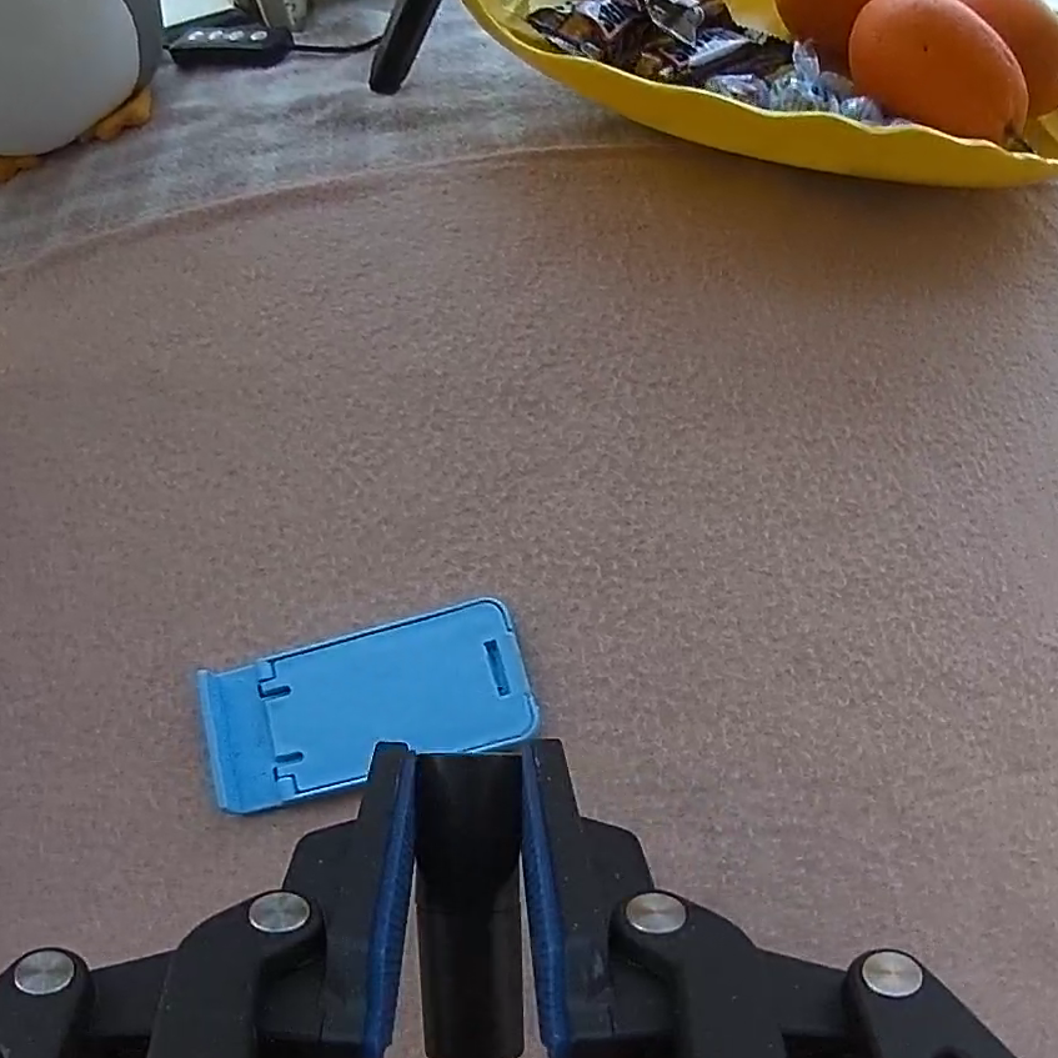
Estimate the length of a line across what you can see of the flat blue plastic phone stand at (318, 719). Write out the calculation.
Physical size ≈ 7.8 cm
Endpoints: (205, 749), (523, 665)
Size in pixels = √((523 - 205)² + (749 - 665)²) = 329 px
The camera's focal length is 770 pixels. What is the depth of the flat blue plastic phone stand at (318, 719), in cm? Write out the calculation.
Depth = focal length · physical size / size in pixels = 770 · 7.8 / 329 = 18.3 cm
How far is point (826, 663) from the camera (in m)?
0.17
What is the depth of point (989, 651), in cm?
16.5
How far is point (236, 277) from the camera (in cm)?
24.4
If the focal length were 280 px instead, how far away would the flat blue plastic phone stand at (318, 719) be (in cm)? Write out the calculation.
Depth = focal length · physical size / size in pixels = 280 · 7.8 / 329 = 6.6 cm
